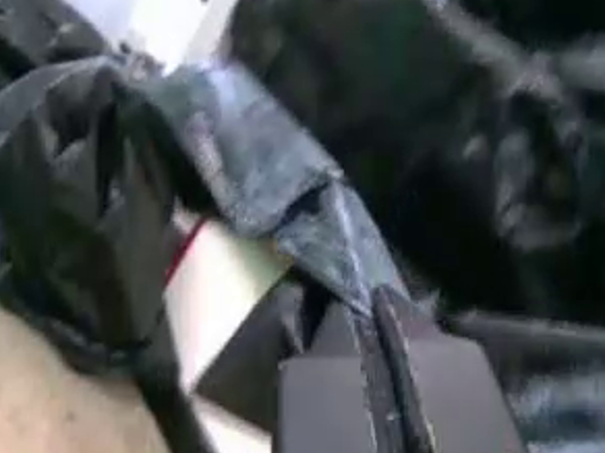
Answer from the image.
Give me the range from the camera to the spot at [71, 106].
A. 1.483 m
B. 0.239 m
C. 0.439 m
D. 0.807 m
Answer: D
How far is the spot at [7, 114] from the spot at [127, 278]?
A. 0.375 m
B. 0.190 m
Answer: B
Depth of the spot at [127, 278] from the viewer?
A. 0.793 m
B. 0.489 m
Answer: A
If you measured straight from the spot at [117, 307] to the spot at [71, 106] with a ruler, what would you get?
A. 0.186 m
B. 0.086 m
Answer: A
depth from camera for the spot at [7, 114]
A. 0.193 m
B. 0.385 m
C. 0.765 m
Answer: C
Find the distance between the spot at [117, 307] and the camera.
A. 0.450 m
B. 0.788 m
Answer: B
